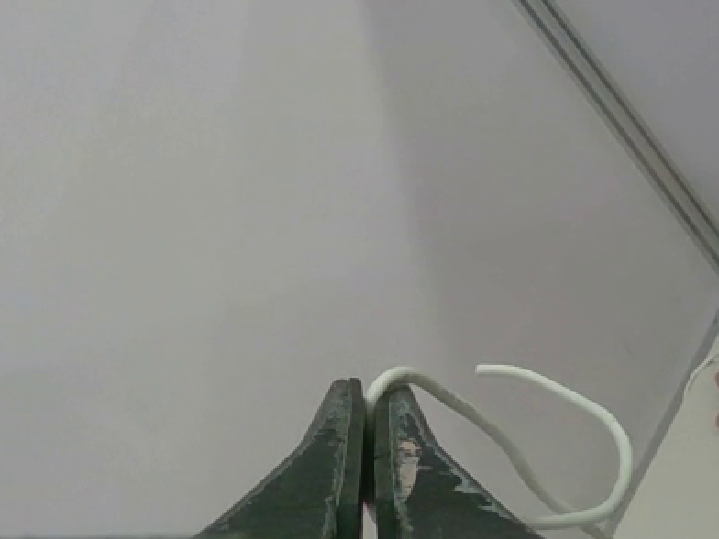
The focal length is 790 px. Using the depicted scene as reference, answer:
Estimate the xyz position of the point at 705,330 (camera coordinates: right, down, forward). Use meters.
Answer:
(0.473, 0.084, 1.064)

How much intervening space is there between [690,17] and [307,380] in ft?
1.903

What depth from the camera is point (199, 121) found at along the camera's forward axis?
76.3 cm

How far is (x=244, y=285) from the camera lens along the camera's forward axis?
761 millimetres

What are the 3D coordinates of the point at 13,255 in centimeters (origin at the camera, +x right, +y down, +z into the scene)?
(-28.8, -1.1, 66.8)

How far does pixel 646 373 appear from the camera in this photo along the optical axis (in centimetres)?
99.9

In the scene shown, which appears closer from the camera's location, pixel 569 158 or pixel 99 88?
pixel 99 88

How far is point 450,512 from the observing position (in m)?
0.084

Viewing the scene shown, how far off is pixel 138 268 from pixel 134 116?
0.461 ft

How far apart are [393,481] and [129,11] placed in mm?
736

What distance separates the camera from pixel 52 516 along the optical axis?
652 mm

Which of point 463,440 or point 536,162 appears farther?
point 536,162

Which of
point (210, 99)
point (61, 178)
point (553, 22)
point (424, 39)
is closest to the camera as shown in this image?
point (61, 178)

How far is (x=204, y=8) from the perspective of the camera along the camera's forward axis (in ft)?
2.564

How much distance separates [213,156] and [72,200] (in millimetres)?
138

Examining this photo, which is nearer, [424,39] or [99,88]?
[99,88]

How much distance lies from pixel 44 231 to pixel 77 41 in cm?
17.7

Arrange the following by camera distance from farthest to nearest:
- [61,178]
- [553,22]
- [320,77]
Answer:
[553,22] > [320,77] > [61,178]

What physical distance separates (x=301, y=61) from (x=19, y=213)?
319mm

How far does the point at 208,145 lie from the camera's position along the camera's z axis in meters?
0.764

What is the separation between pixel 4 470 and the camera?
0.640 m

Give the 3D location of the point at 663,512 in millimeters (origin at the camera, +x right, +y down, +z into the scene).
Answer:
(340, 272, 866)

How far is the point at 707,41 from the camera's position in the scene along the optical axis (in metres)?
0.882
